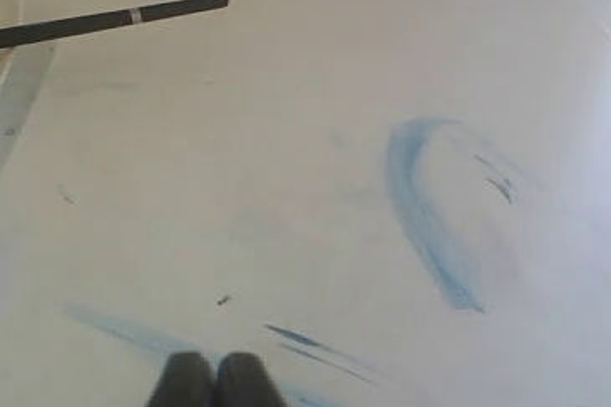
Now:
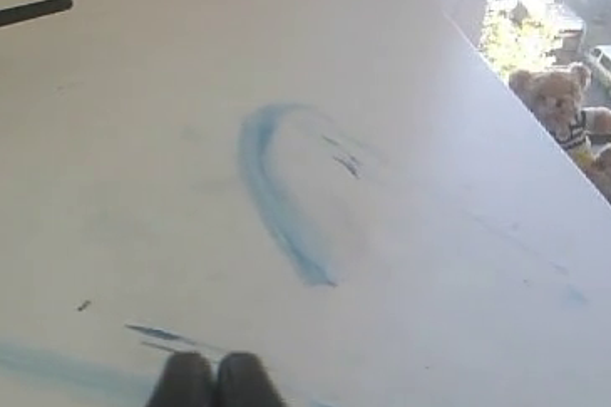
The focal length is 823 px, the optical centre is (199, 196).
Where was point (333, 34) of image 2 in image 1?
[492, 50]
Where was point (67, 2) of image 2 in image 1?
[224, 0]
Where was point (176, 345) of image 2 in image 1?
[311, 352]
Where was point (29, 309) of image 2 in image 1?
[170, 297]
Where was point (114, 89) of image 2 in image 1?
[263, 89]
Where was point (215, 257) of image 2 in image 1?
[356, 267]
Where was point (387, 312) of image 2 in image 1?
[537, 345]
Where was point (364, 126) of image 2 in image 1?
[520, 149]
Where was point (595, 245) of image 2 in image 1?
out of view
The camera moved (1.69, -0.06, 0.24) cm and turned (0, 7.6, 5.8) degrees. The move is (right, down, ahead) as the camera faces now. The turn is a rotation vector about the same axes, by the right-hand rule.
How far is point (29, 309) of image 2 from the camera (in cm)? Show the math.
In image 1: (170, 297)
Lens distortion: small
Without the rotation = (170, 297) rotated by (0, -7.6, -5.8) degrees = (70, 306)
Parallax in x = 70 - 29 = 41 px
Pixels from centre = 70 - 199 = -129 px
Depth = (focal length * move right - pixels from centre * move ahead) / parallax = (823 * 1.69 - (-129) * 0.24) / 41 = (1390.87 - (-30.96)) / 41 = 1421.83 / 41 = 34.7 cm
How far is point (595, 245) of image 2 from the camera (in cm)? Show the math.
In image 1: out of view, so can't triangulate
Depth by eye: about 38.6 cm
